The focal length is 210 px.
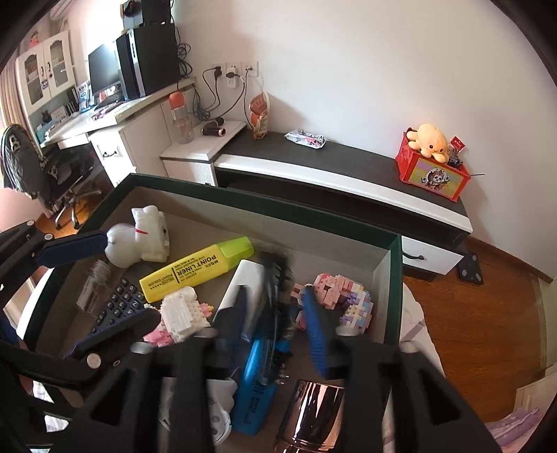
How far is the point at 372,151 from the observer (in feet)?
3.087

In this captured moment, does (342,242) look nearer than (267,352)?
No

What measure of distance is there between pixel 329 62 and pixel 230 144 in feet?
2.011

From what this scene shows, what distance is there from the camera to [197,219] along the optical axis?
8.54 inches

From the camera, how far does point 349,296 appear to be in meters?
0.149

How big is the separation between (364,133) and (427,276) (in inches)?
31.61

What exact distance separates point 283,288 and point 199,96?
3.971 ft

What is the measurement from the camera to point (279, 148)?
909mm

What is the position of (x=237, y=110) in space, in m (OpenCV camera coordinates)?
(-0.192, -0.673, 0.974)

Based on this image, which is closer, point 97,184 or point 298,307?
point 298,307

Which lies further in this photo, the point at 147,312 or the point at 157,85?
the point at 157,85

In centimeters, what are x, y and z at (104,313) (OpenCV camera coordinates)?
(-15.1, 6.7, 13.8)

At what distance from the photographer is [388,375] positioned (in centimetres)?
6.6

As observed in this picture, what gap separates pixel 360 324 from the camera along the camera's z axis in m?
0.136

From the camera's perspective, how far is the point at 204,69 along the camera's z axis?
2.694ft

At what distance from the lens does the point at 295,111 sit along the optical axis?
0.917 m

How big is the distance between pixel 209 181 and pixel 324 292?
0.878 m

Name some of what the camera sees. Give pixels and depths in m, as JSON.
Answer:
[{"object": "blue box", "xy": [256, 380], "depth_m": 0.120}]
